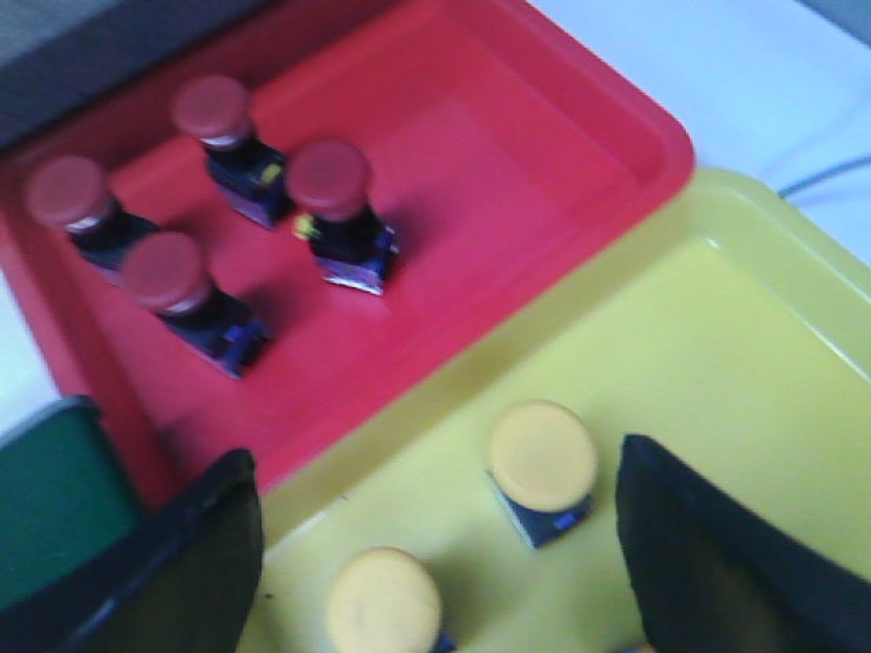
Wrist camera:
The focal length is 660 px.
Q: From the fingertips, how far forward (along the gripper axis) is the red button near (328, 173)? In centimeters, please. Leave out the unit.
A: 21.5
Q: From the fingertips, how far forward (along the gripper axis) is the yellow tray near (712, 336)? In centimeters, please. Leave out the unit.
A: 20.9
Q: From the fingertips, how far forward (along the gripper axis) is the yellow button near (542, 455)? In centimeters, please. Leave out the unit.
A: 10.5
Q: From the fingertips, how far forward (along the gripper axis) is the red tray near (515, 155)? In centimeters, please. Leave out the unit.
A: 30.8
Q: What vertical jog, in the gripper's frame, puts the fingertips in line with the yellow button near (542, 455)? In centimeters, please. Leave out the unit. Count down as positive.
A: 6.0
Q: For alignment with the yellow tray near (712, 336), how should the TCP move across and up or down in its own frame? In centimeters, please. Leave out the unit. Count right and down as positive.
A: 13.8, 5.8
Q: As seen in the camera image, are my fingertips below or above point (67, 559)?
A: above
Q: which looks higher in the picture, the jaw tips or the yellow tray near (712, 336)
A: the yellow tray near (712, 336)
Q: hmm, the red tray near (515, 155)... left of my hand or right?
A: right
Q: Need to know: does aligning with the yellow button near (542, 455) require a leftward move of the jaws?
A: no
